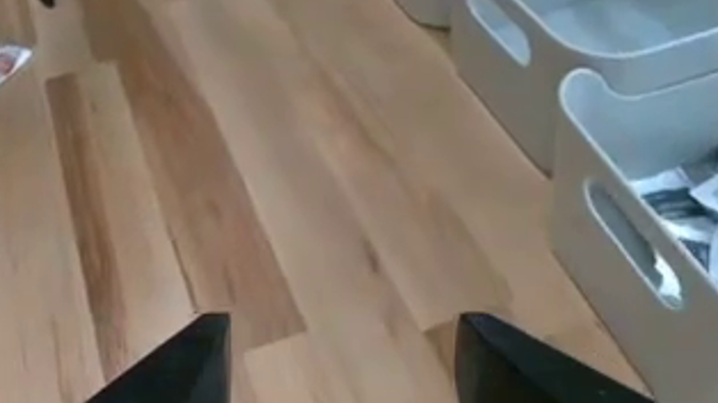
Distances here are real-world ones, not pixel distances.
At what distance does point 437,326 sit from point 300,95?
0.17m

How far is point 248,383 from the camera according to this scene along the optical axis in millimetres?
300

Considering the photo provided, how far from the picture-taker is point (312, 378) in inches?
11.84

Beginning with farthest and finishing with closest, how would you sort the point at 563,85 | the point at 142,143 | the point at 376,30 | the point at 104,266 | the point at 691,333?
the point at 376,30 > the point at 142,143 > the point at 104,266 > the point at 563,85 > the point at 691,333

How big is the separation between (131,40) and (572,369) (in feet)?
1.41

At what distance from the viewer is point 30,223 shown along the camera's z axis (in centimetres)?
36.1

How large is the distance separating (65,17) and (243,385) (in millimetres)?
311

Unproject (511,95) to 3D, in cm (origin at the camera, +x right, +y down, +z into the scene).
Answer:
(7.3, -5.2, 37.2)

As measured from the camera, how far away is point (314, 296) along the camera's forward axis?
1.076ft

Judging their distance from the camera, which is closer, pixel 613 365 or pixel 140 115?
pixel 613 365

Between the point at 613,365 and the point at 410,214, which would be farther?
the point at 410,214

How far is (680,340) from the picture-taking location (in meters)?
0.26

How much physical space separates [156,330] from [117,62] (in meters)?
0.20

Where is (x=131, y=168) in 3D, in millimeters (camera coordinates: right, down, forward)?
(-121, -18, 385)

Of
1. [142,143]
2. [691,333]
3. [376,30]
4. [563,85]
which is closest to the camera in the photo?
[691,333]

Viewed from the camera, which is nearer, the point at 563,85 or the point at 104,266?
the point at 563,85

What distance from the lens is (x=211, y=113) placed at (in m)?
0.41

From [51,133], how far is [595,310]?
29.6 centimetres

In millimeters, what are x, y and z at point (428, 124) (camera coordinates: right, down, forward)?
(36, -41, 401)

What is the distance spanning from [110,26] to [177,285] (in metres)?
0.22

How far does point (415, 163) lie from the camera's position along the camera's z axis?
1.252 feet

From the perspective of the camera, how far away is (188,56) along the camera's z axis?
1.476 ft

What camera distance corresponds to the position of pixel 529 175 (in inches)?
14.73
